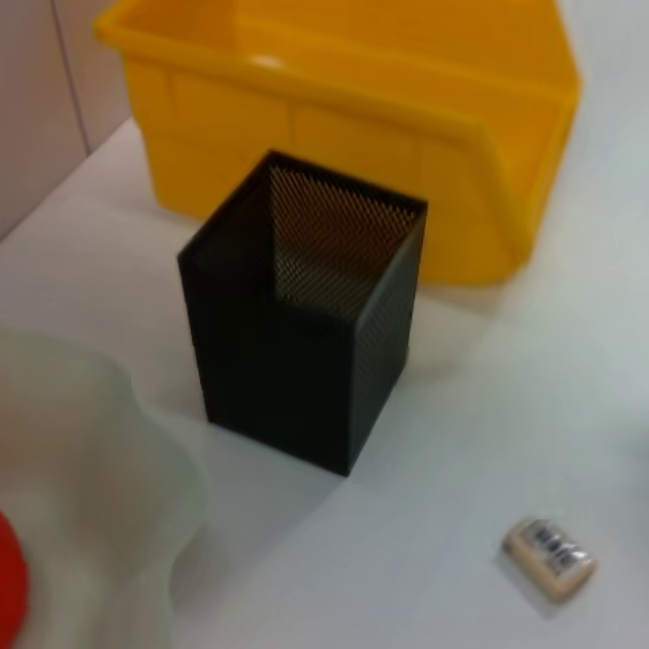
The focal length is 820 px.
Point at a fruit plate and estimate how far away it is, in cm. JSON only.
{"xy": [80, 459], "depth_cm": 33.9}
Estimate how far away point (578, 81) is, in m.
0.462
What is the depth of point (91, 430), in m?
0.335
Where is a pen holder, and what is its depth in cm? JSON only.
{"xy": [310, 325], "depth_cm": 29.4}
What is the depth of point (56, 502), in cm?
34.5
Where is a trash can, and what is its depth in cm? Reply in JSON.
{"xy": [364, 122], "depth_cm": 36.7}
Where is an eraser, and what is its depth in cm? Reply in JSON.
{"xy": [549, 557], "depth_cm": 33.7}
